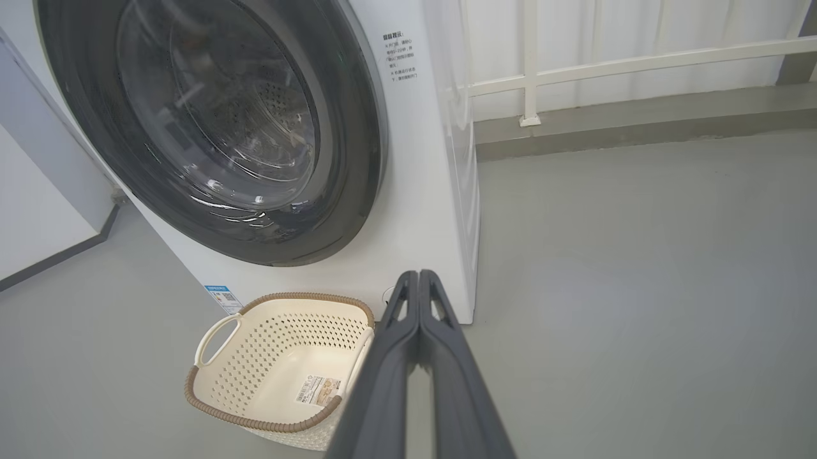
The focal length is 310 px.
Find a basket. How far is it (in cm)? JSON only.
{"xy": [220, 389], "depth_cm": 50.2}
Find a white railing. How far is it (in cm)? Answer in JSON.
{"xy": [606, 64], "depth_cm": 95.7}
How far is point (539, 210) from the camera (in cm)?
84.5
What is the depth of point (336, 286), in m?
0.57
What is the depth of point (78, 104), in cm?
40.7
